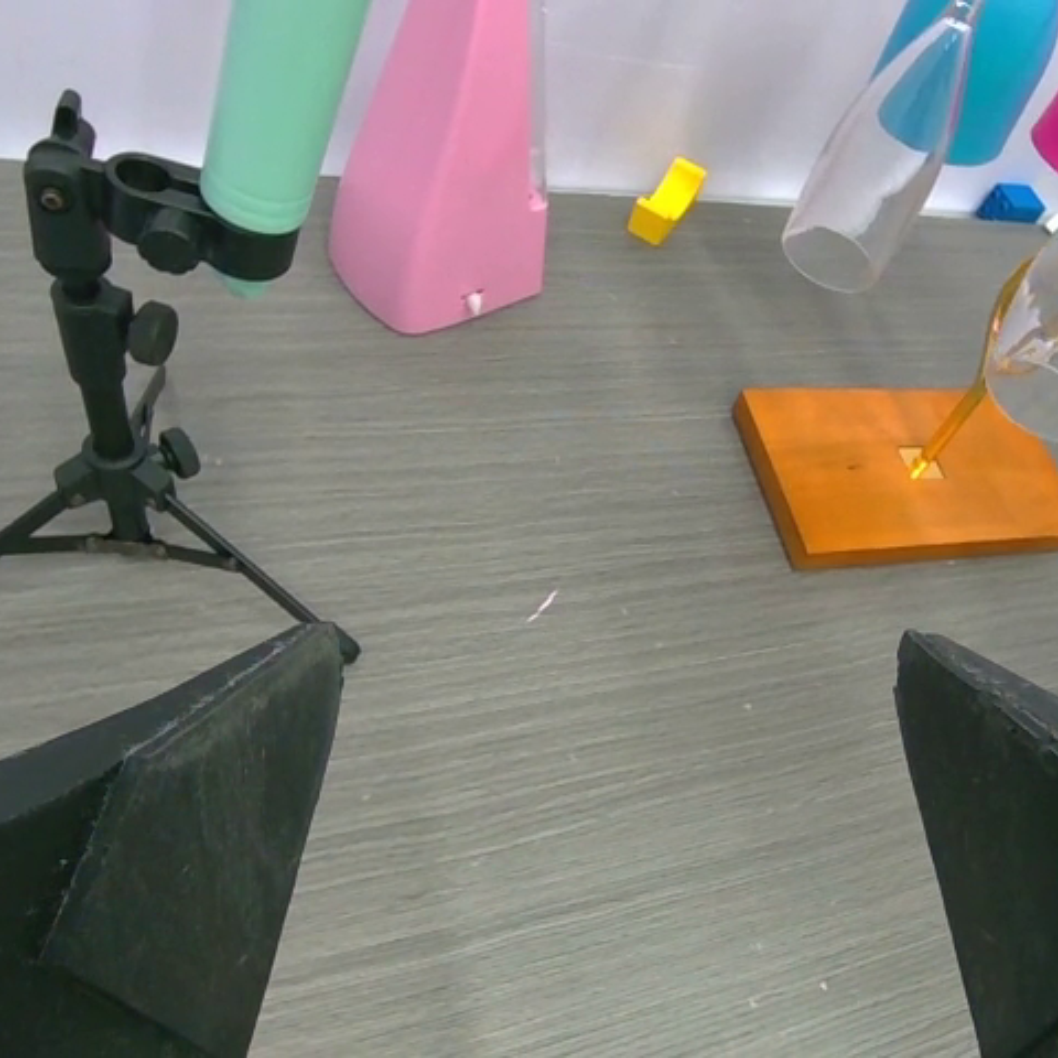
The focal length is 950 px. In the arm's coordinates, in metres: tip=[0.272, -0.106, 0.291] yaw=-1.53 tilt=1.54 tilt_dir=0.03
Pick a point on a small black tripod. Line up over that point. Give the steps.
Small black tripod: pixel (128, 197)
Where the gripper would land: (422, 1018)
Error right in the image ≈ -0.130 m
Error up in the image ≈ 0.169 m
Image right, in the arm's axes = (cos(yaw), sin(yaw)) = (cos(-1.53), sin(-1.53)) = (0.041, -0.999)
Image up, in the arm's axes = (-sin(yaw), cos(yaw)) = (0.999, 0.041)
Move = error right × image right + error up × image up = -0.130 × (0.041, -0.999) + 0.169 × (0.999, 0.041) = (0.164, 0.137) m
Target = tip + move = (0.272, -0.106) + (0.164, 0.137) = (0.436, 0.031) m
Distance to move = √(0.164² + 0.137²) = 0.214 m
Lined up already (within 0.02 m)? 0.214 ≥ 0.02, so no
